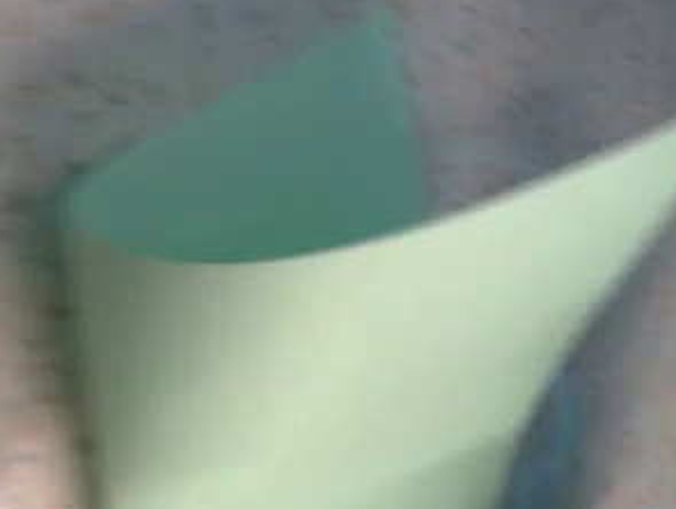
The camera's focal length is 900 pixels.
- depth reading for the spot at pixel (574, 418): 0.260 m
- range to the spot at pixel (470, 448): 0.205 m
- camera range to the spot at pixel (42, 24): 0.108 m
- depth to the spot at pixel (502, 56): 0.205 m
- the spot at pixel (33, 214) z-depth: 0.108 m
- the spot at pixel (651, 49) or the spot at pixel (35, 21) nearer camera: the spot at pixel (35, 21)
